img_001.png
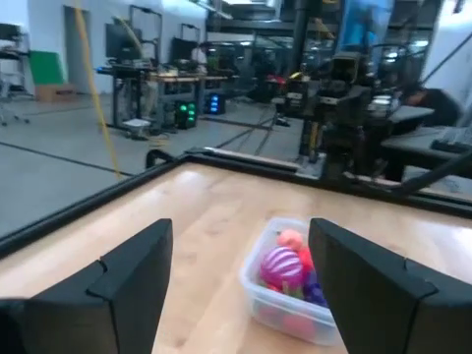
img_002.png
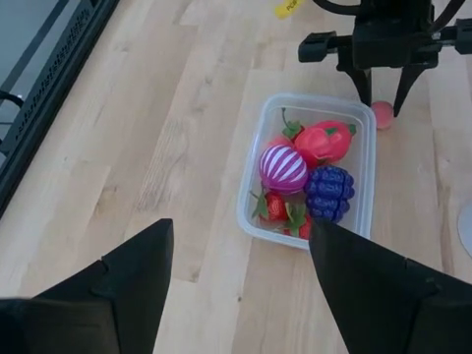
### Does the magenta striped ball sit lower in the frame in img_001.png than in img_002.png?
yes

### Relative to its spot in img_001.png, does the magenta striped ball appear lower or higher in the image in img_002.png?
higher

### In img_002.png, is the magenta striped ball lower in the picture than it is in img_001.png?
no

